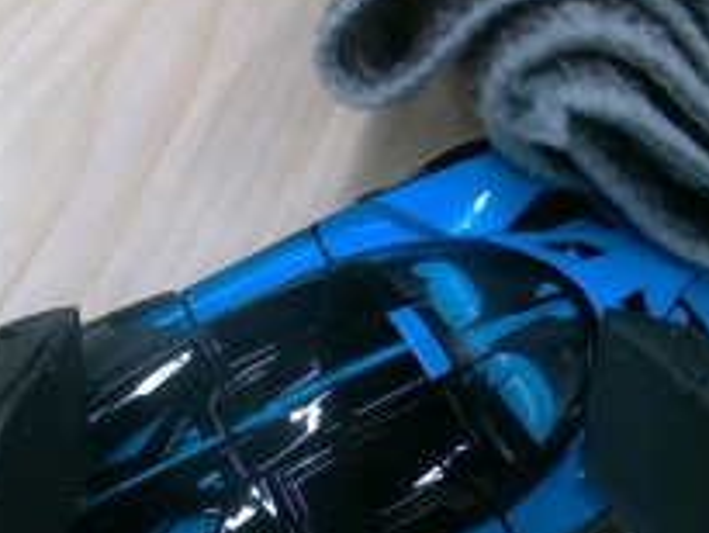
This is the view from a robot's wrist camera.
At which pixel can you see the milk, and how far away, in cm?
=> milk not visible
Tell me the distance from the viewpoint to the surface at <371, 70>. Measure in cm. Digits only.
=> 13.8
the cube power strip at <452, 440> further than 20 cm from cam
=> not visible
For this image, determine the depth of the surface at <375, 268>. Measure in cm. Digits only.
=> 12.0
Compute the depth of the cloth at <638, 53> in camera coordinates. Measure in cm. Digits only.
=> 11.5
